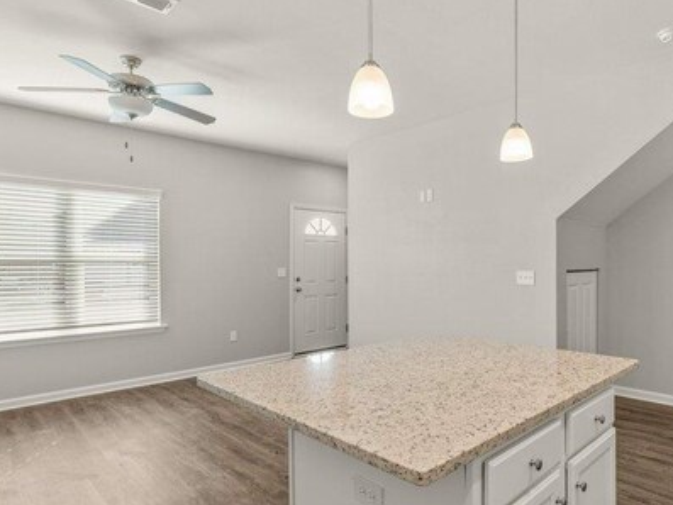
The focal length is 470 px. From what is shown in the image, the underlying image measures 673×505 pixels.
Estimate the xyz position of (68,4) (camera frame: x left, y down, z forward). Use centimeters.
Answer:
(139, -131, 279)

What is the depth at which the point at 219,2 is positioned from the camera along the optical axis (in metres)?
2.68

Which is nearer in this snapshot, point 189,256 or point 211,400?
point 211,400

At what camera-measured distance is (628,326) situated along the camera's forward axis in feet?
13.2

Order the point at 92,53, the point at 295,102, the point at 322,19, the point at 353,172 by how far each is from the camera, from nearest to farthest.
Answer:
1. the point at 322,19
2. the point at 92,53
3. the point at 295,102
4. the point at 353,172

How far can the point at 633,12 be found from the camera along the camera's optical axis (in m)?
2.42

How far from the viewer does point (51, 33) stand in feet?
10.3

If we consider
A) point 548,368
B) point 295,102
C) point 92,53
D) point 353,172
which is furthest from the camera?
point 353,172

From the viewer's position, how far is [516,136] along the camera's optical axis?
213 centimetres

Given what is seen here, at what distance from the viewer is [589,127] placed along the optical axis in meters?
3.28

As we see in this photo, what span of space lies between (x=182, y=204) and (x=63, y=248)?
1203 mm

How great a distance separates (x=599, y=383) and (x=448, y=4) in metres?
2.06

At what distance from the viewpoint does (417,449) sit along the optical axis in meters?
1.03

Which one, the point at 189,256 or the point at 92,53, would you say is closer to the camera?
the point at 92,53

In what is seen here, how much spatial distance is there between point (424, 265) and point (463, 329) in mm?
738

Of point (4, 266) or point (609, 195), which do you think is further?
point (4, 266)

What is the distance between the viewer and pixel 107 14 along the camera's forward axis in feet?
9.46

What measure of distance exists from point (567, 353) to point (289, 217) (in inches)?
188

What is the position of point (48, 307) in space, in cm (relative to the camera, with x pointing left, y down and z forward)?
(263, 53, 480)

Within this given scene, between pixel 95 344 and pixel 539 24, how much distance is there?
478 centimetres

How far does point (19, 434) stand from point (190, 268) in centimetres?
221

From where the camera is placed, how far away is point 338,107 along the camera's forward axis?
14.0ft

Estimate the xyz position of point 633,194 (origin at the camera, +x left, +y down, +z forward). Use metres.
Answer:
(-2.56, -0.50, 3.76)
